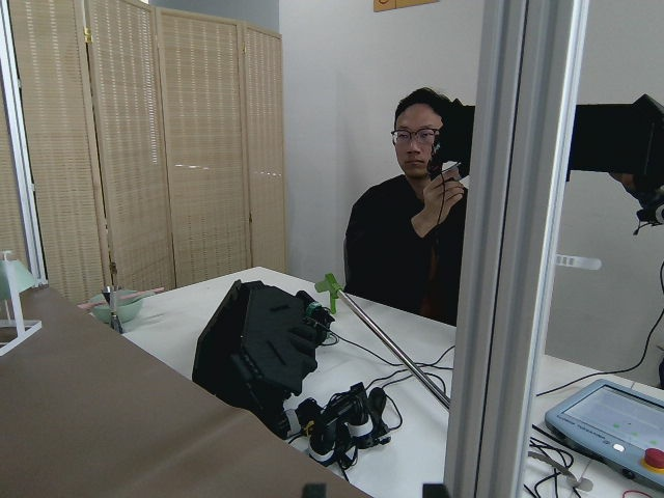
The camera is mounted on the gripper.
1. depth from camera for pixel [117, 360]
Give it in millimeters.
852 mm
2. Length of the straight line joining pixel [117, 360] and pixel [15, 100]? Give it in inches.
27.0 in
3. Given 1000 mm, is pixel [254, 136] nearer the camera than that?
no
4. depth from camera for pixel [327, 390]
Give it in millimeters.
944 mm
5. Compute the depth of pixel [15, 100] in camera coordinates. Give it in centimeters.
109.4 cm
